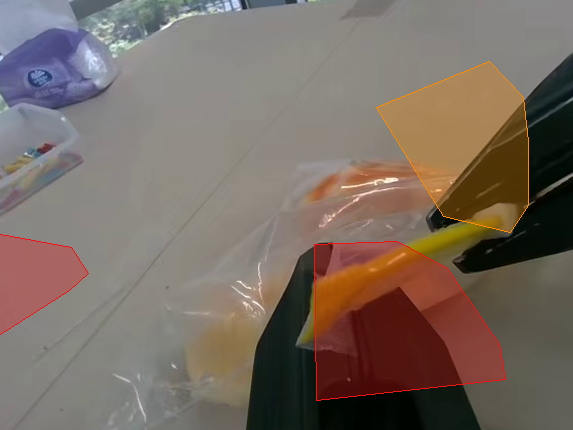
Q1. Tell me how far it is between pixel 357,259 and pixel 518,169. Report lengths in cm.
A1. 3.5 centimetres.

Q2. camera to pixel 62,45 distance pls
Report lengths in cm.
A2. 48.1 centimetres.

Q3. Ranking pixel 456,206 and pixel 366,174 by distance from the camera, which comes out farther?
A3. Pixel 366,174.

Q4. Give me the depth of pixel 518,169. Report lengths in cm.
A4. 7.4 centimetres.

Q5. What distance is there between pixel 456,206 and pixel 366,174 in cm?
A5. 8.9 centimetres.

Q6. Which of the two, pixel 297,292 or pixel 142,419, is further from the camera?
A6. Pixel 142,419.

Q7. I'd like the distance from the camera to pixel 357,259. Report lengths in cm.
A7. 7.4 centimetres.

